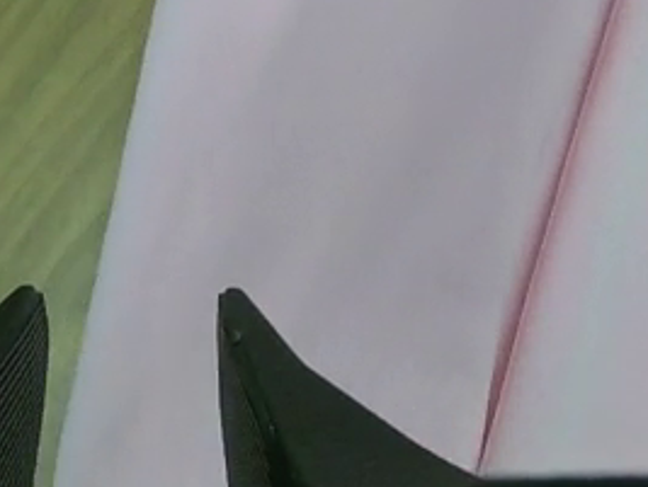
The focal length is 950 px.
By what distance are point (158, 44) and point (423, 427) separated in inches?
4.72

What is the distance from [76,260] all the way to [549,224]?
121 mm

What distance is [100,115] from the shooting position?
0.243m

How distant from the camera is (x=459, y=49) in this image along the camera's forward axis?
0.243 m

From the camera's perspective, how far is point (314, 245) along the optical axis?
0.247 metres

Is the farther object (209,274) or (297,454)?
(209,274)

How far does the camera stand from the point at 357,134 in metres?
0.245

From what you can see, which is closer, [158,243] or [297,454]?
[297,454]

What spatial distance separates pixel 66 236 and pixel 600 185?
0.447 ft

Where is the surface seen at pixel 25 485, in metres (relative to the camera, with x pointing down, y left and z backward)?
(0.028, 0.035, -0.108)

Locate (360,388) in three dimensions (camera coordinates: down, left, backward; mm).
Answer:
(37, -8, -252)

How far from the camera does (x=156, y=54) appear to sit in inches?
9.48

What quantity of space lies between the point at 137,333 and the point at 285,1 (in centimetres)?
9.4

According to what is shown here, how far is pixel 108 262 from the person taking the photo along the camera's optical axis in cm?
24.6

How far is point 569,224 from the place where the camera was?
0.819ft

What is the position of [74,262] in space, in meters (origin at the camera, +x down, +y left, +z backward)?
(0.005, 0.066, -0.247)

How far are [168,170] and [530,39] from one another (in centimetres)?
9.6

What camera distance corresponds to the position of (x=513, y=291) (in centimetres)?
25.1

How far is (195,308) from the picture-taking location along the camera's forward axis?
24.8 cm

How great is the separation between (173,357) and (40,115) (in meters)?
0.073
